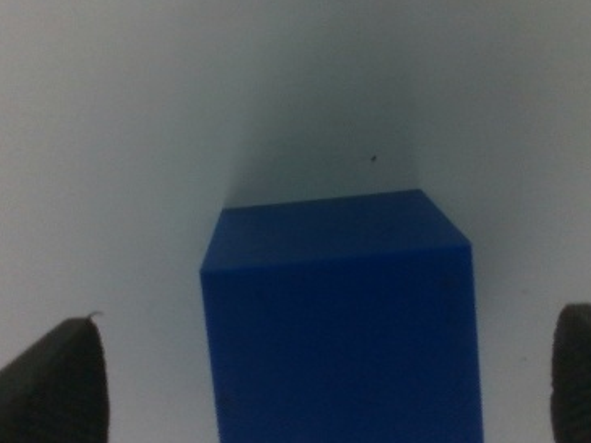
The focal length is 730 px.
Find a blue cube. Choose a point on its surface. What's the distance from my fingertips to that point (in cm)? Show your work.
Where the fingertips would meet: pixel (328, 369), depth ≈ 11.9 cm
Blue cube: pixel (339, 275), depth ≈ 13.1 cm
Ahead = object depth − fingertip depth = 13.1 − 11.9 = 1.2 cm
Right of the fingertips ≈ 0.2 cm
Down from the fingertips ≈ -1.4 cm
Straight-line distance = √(ahead² + right² + down²) = √(1.2² + 0.2² + (-1.4)²) = 1.9 cm
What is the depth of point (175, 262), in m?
0.176
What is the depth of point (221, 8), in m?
0.164
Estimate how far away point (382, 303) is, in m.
0.132
